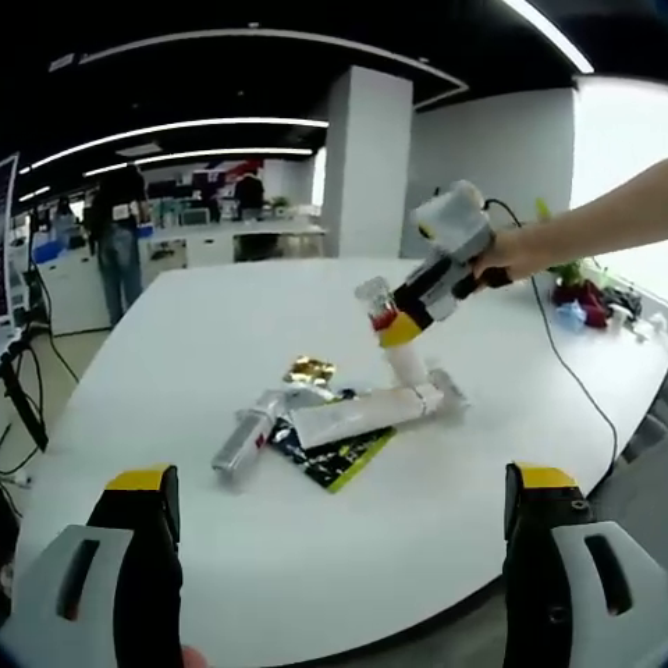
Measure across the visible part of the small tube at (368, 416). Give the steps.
Actual span: about 4.0 cm
Endpoints: (364, 396), (372, 429)
Span in pixels = sqrt((372 - 364)^2 + (429 - 396)^2) = 34 px
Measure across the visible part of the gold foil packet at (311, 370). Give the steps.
Actual span: about 6.5 cm
Endpoints: (290, 368), (333, 374)
Span in pixels = sqrt((333 - 290)^2 + (374 - 368)^2) = 43 px
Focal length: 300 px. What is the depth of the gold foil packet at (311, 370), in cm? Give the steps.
Depth = focal length * actual span / span in pixels = 300 * 6.5 / 43 = 45.3 cm
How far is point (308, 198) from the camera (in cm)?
530.9
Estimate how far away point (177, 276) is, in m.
0.915
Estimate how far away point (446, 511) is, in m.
0.231
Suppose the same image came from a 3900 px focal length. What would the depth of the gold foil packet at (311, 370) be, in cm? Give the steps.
Depth = focal length * actual span / span in pixels = 3900 * 6.5 / 43 = 589.5 cm
